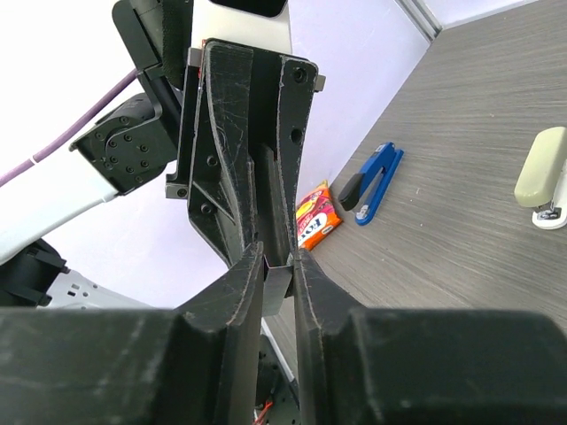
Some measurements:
nearest to cam (the beige stapler at [542, 177]|the orange snack packet at [318, 215]): beige stapler
further back: the blue stapler at [380, 182] or the staples at [276, 282]: blue stapler
the point at [36, 19] depth (centimetres): 56
range to the point at [217, 57] (centimetres): 17
the point at [375, 65] distance to camera (centimetres): 77
less depth (the point at [452, 255] vs the point at [295, 81]): point at [295, 81]
the point at [250, 206] depth from viewpoint (centimetres): 16
